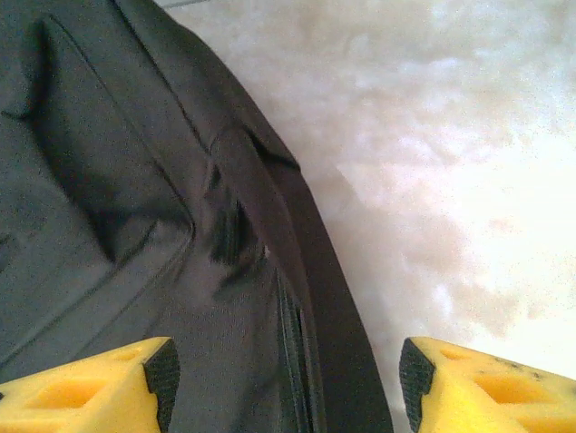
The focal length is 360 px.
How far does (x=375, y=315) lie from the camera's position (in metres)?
0.223

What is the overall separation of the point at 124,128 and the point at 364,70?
6.16 inches

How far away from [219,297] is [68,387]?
114 mm

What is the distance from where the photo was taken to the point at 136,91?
7.63 inches

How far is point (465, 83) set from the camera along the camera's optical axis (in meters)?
0.213

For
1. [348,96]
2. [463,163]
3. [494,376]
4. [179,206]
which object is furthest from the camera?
[348,96]

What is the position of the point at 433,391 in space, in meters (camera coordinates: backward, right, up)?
(-0.074, 0.031, -0.037)

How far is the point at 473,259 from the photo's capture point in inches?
7.97

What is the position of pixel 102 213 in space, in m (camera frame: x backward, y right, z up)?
(-0.187, -0.098, 0.001)

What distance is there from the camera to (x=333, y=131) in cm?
24.6

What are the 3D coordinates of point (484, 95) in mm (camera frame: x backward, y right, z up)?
(-208, 116, 71)

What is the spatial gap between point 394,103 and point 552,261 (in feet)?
0.421

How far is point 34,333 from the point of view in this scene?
194 millimetres

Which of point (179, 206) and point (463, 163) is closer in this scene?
point (179, 206)

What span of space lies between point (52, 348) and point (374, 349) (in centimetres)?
18.6

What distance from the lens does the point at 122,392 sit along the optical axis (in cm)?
6.5

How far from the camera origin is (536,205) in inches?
7.57

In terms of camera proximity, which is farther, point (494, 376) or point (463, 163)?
point (463, 163)

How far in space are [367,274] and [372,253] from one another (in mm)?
14

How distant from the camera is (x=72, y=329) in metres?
0.189

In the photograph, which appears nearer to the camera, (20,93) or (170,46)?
(170,46)

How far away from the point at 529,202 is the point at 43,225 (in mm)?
263

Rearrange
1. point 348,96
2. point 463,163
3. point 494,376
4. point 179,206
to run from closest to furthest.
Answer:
point 494,376
point 179,206
point 463,163
point 348,96
